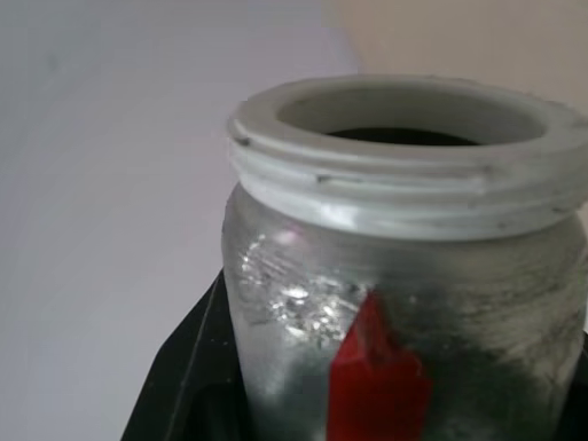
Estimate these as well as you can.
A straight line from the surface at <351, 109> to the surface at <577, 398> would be 5 cm long.
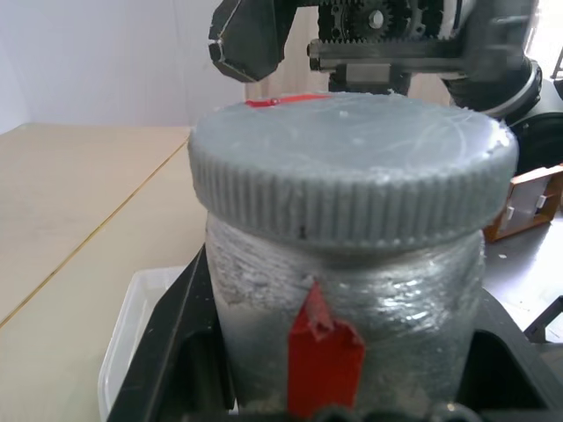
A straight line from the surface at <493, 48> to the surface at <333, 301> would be 11 cm long.
